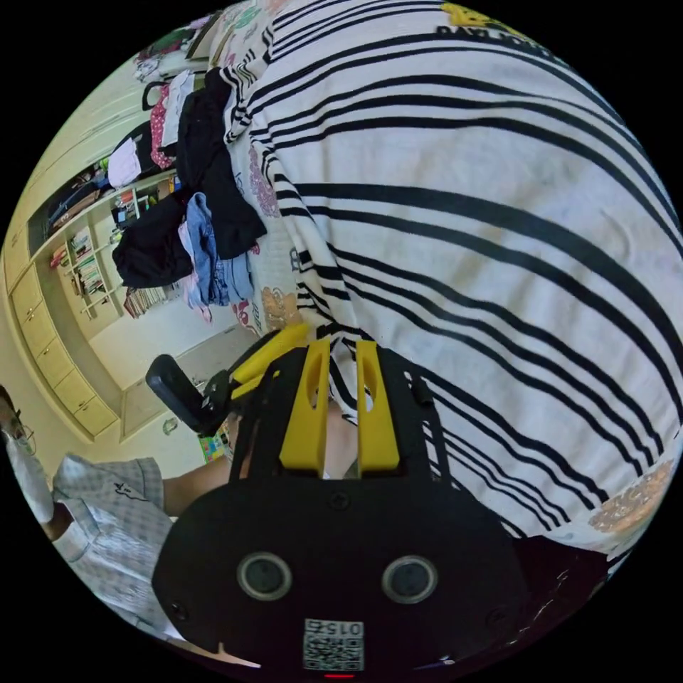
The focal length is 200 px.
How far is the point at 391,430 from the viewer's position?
0.227 feet

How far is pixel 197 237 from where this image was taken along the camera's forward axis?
37.0cm

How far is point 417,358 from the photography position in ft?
0.687

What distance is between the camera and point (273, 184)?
22.5 centimetres

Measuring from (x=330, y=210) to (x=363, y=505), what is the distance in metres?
0.246

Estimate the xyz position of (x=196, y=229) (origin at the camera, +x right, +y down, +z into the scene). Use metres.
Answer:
(-0.357, -0.287, 0.359)

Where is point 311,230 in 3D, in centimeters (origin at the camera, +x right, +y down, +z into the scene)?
(-3.8, -14.5, 22.2)

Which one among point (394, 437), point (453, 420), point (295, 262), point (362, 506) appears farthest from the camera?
point (295, 262)

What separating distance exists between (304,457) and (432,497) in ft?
0.138

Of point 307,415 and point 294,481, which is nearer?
point 294,481

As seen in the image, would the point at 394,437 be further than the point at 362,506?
Yes

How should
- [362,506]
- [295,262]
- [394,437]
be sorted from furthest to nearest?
[295,262] → [394,437] → [362,506]

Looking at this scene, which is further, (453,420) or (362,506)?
(453,420)

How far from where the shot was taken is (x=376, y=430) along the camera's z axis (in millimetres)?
69

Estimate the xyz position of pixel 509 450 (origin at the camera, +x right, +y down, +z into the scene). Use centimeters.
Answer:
(18.5, 11.4, 15.7)

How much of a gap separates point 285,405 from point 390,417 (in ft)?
0.138

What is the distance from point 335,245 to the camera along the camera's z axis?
21.7cm

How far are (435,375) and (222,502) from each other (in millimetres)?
209

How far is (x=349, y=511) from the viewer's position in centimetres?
4.2

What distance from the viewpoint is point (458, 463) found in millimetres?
223

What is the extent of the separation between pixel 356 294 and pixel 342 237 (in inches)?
2.62

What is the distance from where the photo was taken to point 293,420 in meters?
0.072

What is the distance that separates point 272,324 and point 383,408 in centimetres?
47.9
